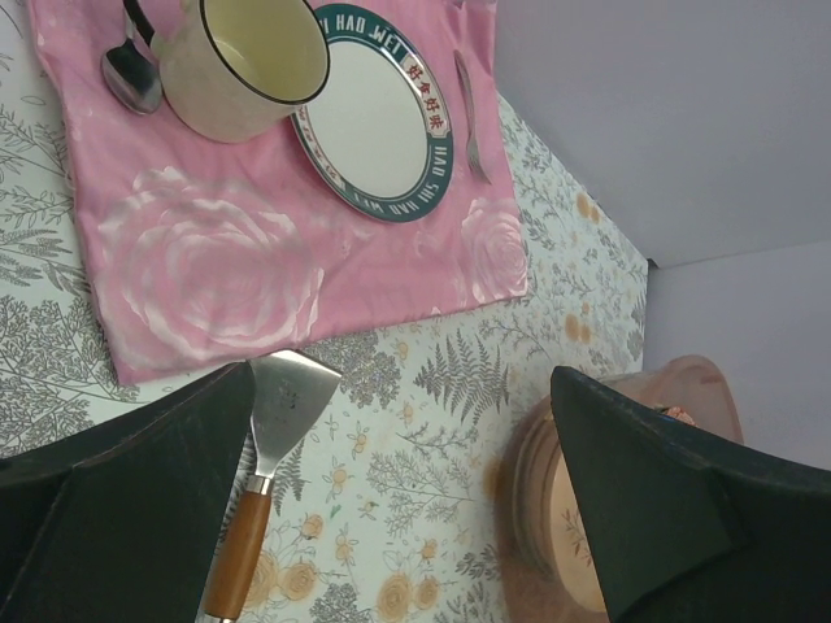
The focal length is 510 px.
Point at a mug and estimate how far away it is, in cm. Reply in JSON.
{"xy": [238, 83], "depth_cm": 30.0}
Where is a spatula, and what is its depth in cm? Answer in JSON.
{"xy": [295, 386], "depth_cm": 39.6}
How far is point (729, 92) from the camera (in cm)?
60.8
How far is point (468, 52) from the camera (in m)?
0.597
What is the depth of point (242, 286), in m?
0.357
